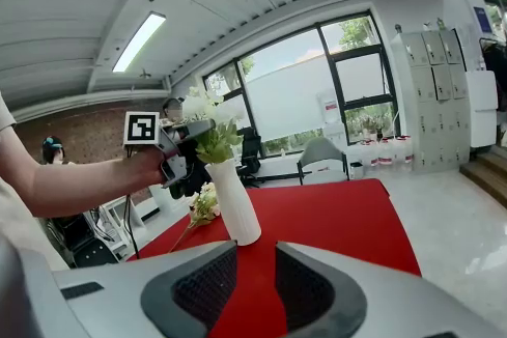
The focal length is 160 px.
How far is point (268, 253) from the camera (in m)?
0.35
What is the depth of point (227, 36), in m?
2.32
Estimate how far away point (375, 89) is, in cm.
210.1
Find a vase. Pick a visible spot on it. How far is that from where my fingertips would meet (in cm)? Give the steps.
Where the fingertips would meet: pixel (251, 241), depth ≈ 10.7 cm
Vase: pixel (236, 210), depth ≈ 38.6 cm
Ahead = object depth − fingertip depth = 38.6 − 10.7 = 27.9 cm
Right of the fingertips ≈ -5.3 cm
Down from the fingertips ≈ 5.6 cm
Straight-line distance = √(ahead² + right² + down²) = √(27.9² + (-5.3)² + 5.6²) = 28.9 cm
